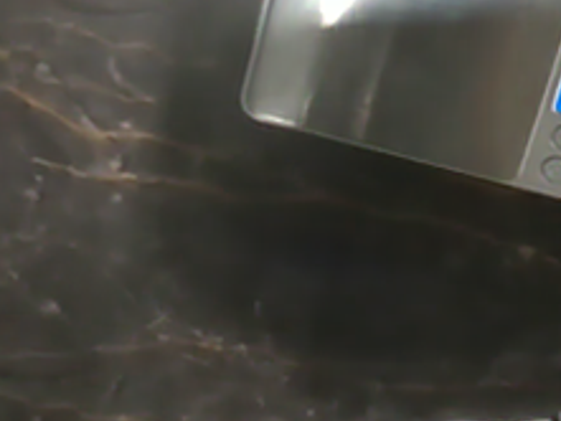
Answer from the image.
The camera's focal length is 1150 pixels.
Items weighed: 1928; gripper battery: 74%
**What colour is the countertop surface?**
Dark brown-grey

**Please report the distance between the lens and pixel (x=524, y=204).**
0.418 meters

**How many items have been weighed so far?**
1928 items

**For the scale @ (x=453, y=6) and pixel (x=74, y=343), whose distance to the camera is larger?**
Pixel (x=74, y=343)

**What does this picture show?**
A shiny metallic device with round buttons at its right side sits partly in view at the top right of a dark, veined, marble-like surface.

**How far does the camera sit from pixel (x=298, y=244)?**
0.433 meters

